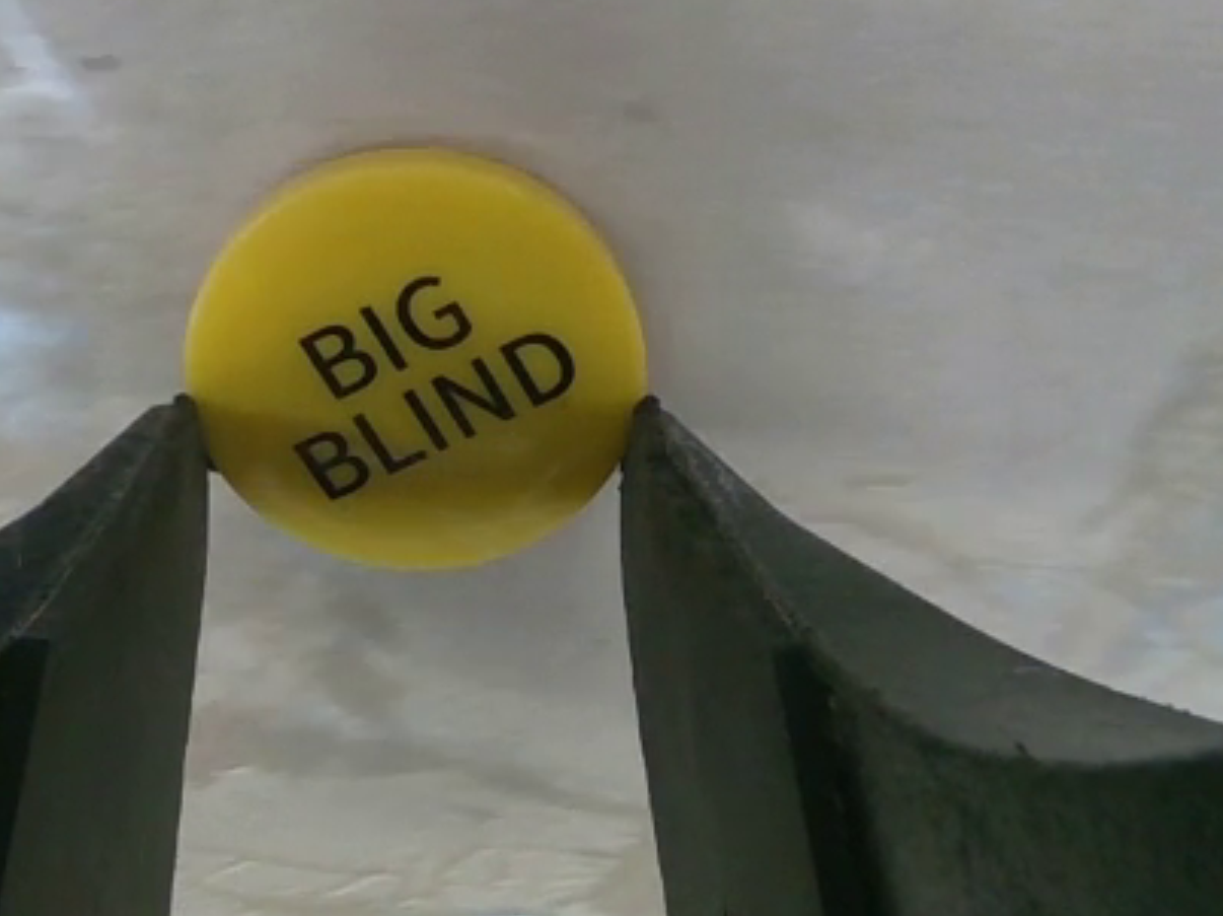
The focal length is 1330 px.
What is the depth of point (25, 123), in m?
0.14
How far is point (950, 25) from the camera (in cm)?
13.3
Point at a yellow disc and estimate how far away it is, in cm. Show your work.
Position in the image: (418, 345)
Endpoints: (341, 552), (490, 162)
Apparent span = √((490 - 341)² + (552 - 162)²) = 417 px
Physical span ≈ 4.7 cm
Distance = focal length × physical span / apparent span = 1330 × 4.7 / 417 = 15.0 cm
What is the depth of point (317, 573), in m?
0.17
